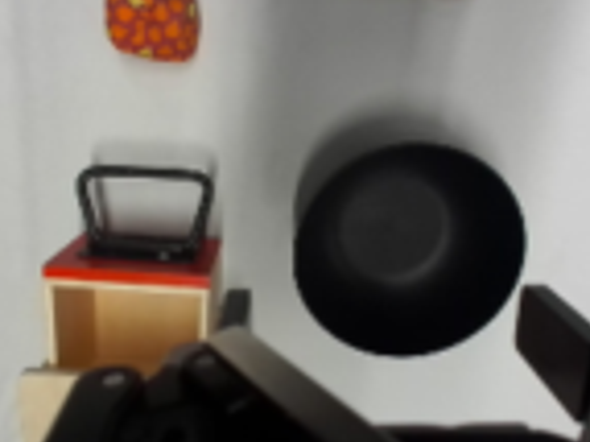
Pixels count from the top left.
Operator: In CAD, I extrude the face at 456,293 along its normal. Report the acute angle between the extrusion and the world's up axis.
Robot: 64 deg.
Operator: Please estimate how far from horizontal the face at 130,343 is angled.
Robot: 3 deg.
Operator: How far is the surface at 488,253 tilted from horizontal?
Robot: 61 deg.
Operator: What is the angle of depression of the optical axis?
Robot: 72 deg.
